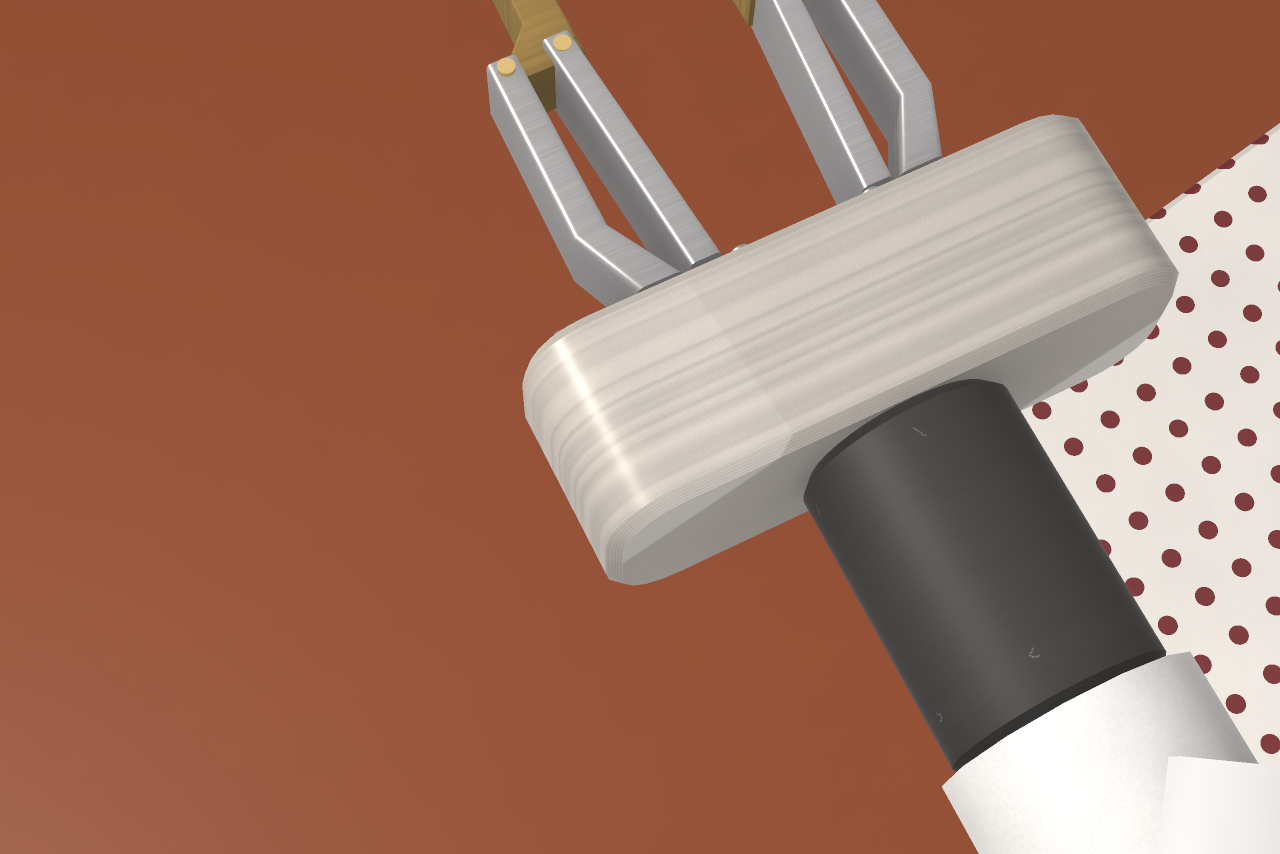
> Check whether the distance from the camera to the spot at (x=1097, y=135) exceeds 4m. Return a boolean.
False
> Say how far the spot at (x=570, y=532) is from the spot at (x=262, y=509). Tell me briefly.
Around 0.23m.
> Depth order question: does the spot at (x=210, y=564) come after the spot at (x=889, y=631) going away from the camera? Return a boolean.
True
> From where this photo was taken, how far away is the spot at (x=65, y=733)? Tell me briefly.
Somewhere near 1.55m.
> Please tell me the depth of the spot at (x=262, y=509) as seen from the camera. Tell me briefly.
About 1.61m.
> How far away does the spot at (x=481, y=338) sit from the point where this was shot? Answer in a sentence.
I'd estimate 1.66m.
